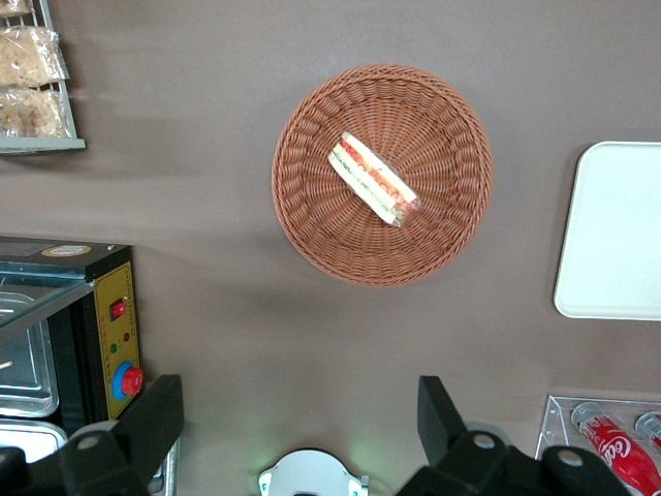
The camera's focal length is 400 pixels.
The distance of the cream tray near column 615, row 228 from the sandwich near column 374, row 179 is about 38 centimetres.
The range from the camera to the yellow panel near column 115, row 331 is 59 centimetres.
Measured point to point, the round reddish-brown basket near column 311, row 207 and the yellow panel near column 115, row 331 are 35 centimetres apart.
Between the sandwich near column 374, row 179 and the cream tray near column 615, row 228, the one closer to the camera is the sandwich.
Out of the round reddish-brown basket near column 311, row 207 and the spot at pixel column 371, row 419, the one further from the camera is the spot at pixel column 371, row 419.
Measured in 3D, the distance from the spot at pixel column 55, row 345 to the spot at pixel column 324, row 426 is 44 centimetres.
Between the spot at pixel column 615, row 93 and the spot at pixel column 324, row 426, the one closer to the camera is the spot at pixel column 615, row 93.
